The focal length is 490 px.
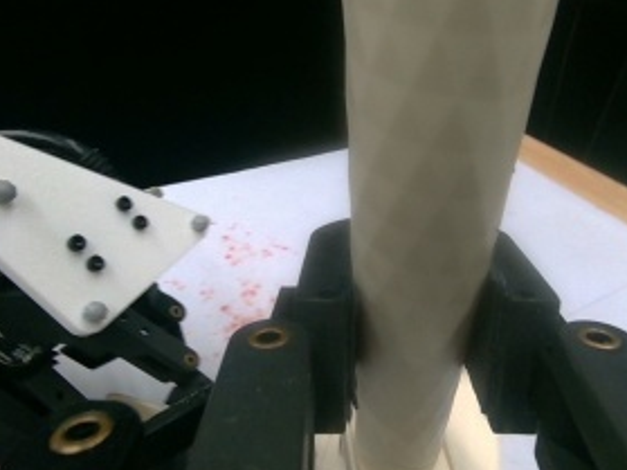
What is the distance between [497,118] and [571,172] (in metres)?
0.517

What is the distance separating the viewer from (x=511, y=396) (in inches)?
3.04

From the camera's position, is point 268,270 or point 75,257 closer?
point 75,257

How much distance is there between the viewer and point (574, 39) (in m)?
1.193

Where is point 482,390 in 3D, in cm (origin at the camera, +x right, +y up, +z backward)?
(2.9, -2.7, -8.2)

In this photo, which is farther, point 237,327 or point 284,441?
point 237,327

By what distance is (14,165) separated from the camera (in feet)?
0.455

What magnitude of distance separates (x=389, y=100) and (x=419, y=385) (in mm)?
57

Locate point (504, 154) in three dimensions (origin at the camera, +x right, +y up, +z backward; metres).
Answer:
(0.026, 0.011, -0.064)

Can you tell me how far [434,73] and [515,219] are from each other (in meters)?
0.377

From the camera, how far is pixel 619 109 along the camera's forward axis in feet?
4.290

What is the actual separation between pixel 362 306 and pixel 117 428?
0.042 m

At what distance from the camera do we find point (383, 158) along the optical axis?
0.216 feet

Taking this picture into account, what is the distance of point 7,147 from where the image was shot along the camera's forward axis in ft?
0.456

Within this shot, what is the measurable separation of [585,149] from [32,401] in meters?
1.602

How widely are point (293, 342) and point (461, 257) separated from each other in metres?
0.028

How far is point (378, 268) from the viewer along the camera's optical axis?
0.078 meters

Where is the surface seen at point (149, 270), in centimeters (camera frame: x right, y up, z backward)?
(-5.0, -1.1, -15.7)

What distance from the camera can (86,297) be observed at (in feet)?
0.460

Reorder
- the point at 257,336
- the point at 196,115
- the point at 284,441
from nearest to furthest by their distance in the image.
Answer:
the point at 284,441 < the point at 257,336 < the point at 196,115

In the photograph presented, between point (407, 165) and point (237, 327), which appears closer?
point (407, 165)

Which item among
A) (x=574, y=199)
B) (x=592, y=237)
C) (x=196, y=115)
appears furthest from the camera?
(x=196, y=115)

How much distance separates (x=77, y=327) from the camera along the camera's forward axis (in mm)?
135
